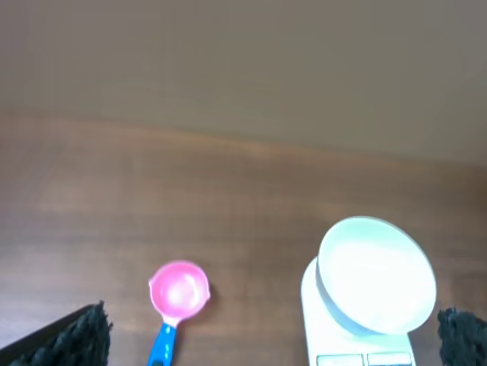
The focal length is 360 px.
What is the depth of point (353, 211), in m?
0.674
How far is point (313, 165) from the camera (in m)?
0.726
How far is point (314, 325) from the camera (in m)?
0.495
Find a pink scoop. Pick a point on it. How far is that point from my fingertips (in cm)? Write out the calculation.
Where the fingertips would meet: pixel (279, 326), depth ≈ 9.5 cm
Pink scoop: pixel (180, 293), depth ≈ 49.8 cm
Forward = object depth - fingertip depth = 49.8 - 9.5 = 40.3 cm
Right of the fingertips ≈ -14.2 cm
Down from the fingertips ≈ 9.8 cm
Total distance = sqrt(forward^2 + right^2 + down^2) = sqrt(40.3^2 + (-14.2)^2 + 9.8^2) = 43.8 cm
